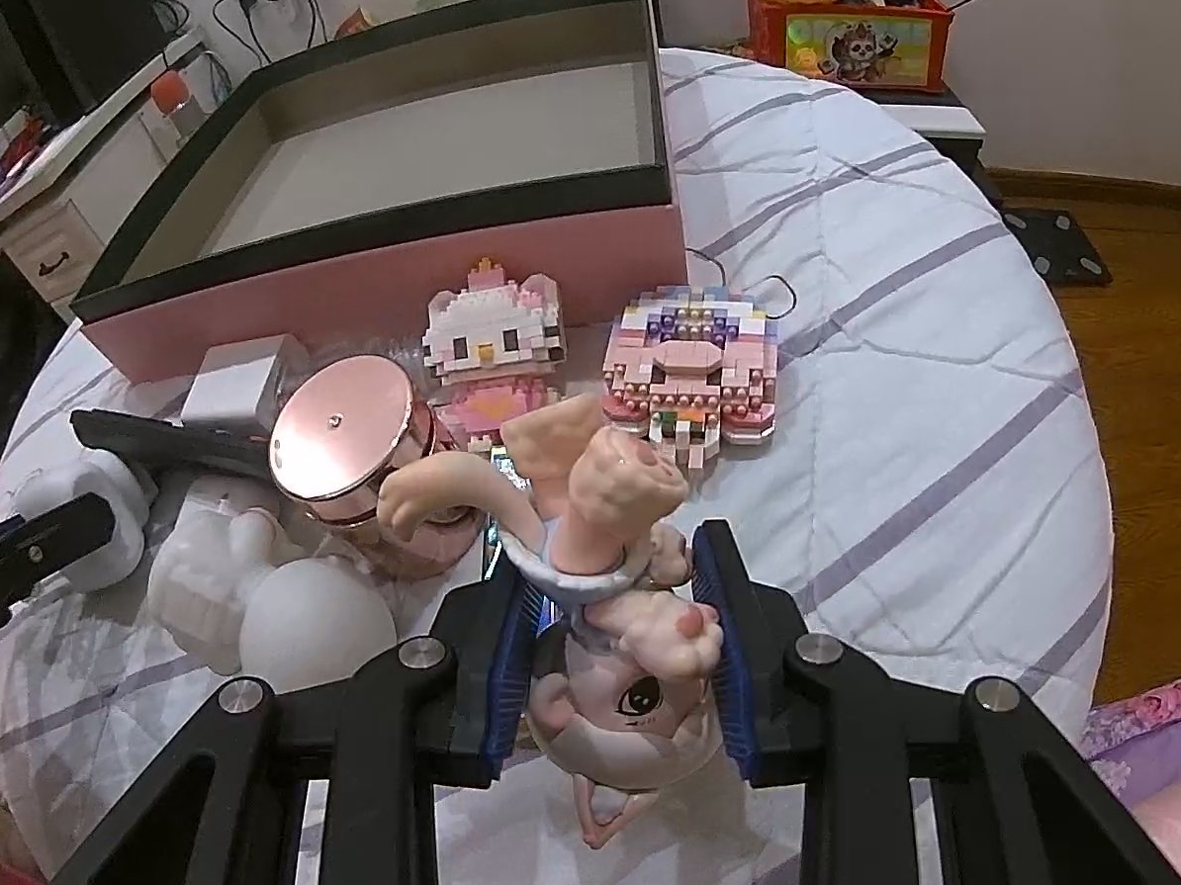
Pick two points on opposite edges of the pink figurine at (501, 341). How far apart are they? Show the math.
Real size: about 4.3 cm
Endpoints: (445, 384), (558, 298)
Size in the image = sqrt((558 - 445)^2 + (384 - 298)^2) = 142 px
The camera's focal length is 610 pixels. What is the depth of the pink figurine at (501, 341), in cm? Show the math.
Distance from the camera = focal length * real size / size in the image = 610 * 4.3 / 142 = 18.5 cm
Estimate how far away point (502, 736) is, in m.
0.069
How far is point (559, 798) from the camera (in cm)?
12.1
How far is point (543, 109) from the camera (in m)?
0.310
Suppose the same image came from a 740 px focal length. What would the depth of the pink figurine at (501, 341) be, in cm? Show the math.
Distance from the camera = focal length * real size / size in the image = 740 * 4.3 / 142 = 22.4 cm
